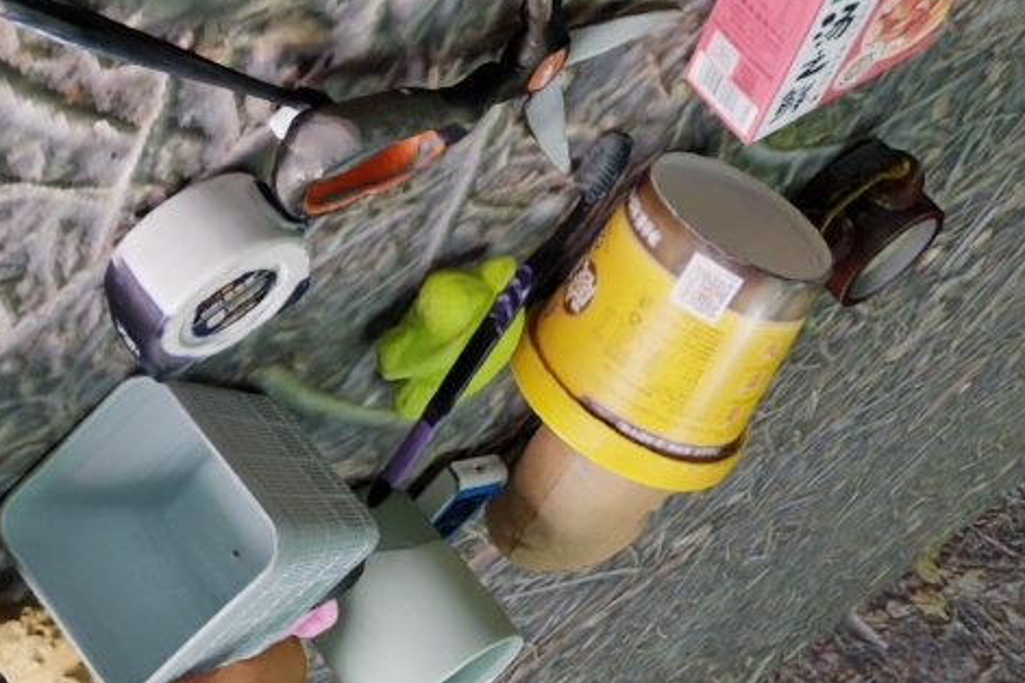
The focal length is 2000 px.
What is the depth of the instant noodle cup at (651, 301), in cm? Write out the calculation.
Opposite edges: (743, 170), (596, 463)
True span ≈ 14.8 cm
Span in the image = √((743 − 596)² + (463 − 170)²) = 328 px
Depth = focal length × true span ÷ span in the image = 2000 × 14.8 ÷ 328 = 90.2 cm
